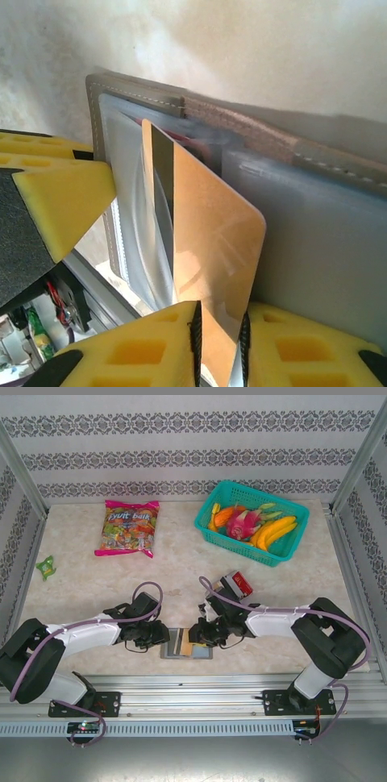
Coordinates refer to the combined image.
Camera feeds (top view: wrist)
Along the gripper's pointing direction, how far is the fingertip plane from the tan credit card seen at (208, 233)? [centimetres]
0.9
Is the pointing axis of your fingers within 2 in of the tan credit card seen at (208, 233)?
Yep.
